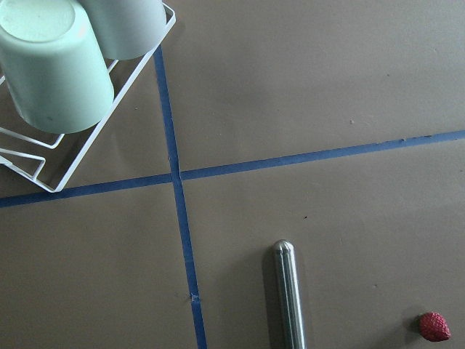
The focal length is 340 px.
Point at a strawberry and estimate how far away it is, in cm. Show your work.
Pixel: (434, 330)
Endpoints: (420, 330), (446, 324)
Size in the image = √((446 − 420)² + (330 − 324)²) = 27 px
True size ≈ 2.8 cm
Depth = focal length × true size ÷ size in the image = 340 × 2.8 ÷ 27 = 35.3 cm
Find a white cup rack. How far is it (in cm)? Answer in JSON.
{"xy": [5, 161], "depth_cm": 33.8}
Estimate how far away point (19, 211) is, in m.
0.346
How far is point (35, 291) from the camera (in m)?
0.347
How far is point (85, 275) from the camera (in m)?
0.352
